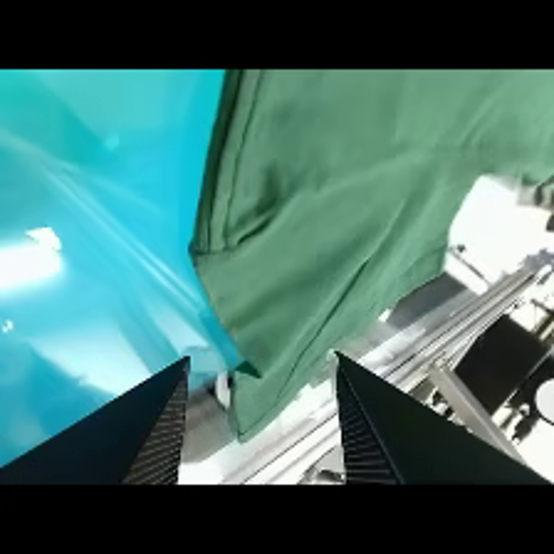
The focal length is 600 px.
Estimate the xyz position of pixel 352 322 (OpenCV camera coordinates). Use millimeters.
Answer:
(58, 23, 368)

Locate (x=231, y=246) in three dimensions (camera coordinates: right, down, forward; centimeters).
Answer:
(-1.0, -1.5, 22.0)

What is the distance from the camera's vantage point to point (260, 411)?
0.347 meters

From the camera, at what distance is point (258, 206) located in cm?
22.1

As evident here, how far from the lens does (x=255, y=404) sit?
333 mm

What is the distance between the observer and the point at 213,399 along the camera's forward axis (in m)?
0.299

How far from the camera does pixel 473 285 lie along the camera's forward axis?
0.605 m

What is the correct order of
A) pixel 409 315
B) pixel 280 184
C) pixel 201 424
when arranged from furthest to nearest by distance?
pixel 409 315 > pixel 201 424 > pixel 280 184

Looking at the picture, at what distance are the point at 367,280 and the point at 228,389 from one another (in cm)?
10.0

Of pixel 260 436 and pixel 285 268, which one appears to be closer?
pixel 285 268

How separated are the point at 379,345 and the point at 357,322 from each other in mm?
98

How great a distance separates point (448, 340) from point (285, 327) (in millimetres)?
411

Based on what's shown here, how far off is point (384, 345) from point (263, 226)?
0.283 metres

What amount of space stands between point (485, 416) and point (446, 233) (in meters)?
0.252

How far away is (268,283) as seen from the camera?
0.861 feet

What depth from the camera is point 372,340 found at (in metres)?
0.448

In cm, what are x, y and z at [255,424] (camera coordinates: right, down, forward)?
(-0.1, 8.2, 35.3)

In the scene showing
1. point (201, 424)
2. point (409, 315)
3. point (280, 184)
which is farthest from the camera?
point (409, 315)

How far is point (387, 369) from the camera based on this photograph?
556 millimetres

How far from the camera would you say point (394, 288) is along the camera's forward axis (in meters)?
0.390

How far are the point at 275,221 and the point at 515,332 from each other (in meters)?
0.591

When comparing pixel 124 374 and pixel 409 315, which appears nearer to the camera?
pixel 124 374

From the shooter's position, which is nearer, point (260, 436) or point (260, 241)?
point (260, 241)
